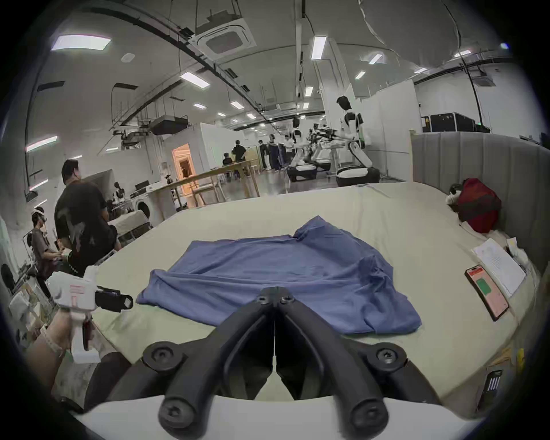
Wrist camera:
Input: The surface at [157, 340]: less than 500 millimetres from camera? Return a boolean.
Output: True
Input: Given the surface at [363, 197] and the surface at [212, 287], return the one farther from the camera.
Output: surface at [363, 197]
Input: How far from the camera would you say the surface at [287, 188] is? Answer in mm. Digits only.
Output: 3540
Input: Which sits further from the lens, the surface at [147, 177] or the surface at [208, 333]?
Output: surface at [147, 177]
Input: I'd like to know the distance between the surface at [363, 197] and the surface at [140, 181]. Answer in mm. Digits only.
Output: 8237
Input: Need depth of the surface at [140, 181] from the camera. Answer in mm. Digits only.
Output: 5546
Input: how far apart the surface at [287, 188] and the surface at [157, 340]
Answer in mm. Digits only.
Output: 3494
